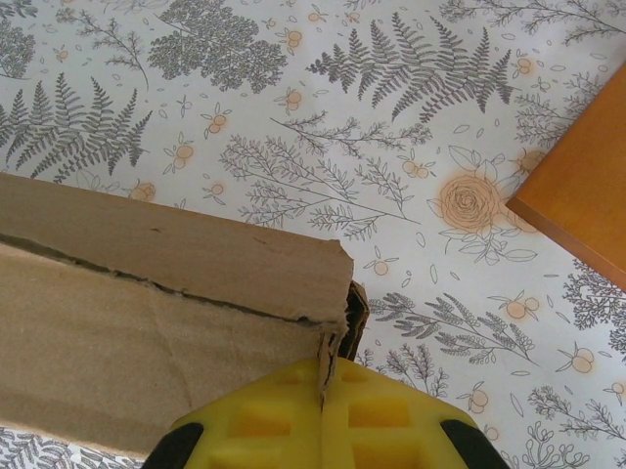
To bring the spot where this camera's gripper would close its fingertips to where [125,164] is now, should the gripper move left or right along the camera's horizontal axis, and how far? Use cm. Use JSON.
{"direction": "left", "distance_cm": 15.0}

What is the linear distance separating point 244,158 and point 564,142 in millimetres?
224

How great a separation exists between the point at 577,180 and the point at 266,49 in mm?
251

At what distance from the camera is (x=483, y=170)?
27.1 cm

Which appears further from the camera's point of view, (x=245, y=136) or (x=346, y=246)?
(x=245, y=136)

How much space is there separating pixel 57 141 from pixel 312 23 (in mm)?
231

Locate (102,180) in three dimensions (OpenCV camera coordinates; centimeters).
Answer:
(-16.6, -4.2, 29.4)

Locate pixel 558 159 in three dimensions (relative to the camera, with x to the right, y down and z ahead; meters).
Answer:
(0.160, -0.049, 0.249)

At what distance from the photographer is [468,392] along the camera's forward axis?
0.764 ft

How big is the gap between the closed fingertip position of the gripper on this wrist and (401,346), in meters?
0.163

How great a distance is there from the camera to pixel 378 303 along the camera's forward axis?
252 mm

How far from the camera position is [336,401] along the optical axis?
7.0 centimetres

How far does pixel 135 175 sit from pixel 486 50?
0.291 metres

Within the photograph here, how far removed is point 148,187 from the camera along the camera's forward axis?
289 mm

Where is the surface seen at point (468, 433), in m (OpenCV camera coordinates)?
(0.024, 0.031, 0.059)

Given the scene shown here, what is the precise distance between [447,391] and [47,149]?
34.9 centimetres

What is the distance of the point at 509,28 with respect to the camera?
30.1 centimetres

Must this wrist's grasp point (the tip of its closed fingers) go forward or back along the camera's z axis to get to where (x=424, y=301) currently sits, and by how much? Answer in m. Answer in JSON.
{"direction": "forward", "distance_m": 0.156}

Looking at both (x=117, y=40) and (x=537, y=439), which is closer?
(x=537, y=439)

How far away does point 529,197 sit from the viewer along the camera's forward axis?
0.244 m

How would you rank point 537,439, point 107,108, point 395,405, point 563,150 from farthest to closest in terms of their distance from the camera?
point 107,108
point 563,150
point 537,439
point 395,405

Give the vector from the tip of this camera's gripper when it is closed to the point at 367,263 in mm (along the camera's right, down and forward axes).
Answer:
(34, -16, 166)

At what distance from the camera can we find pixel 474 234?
25.9cm

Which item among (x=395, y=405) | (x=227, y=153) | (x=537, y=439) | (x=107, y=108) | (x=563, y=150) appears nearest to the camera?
(x=395, y=405)

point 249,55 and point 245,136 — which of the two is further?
point 249,55

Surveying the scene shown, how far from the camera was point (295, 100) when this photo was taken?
0.299 metres

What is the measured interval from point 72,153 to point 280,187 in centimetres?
17.3
